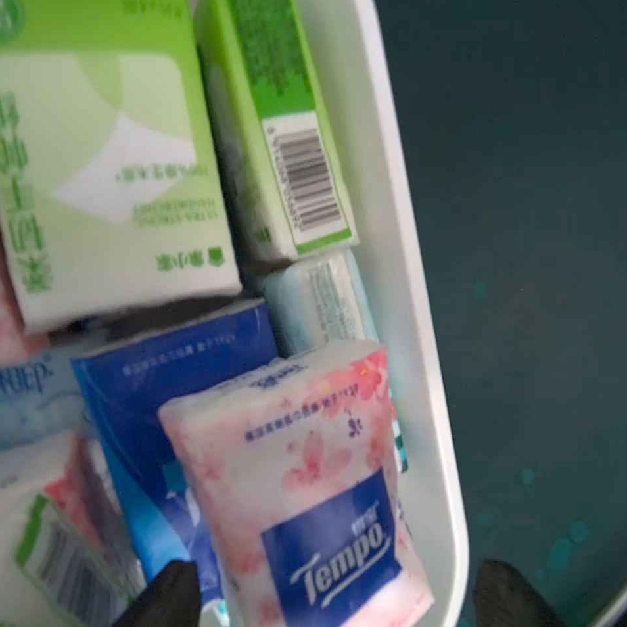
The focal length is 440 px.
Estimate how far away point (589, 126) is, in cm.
23.3
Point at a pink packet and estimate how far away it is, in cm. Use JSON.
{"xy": [315, 474], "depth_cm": 10.0}
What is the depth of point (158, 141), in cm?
10.3
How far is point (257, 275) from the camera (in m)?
0.136
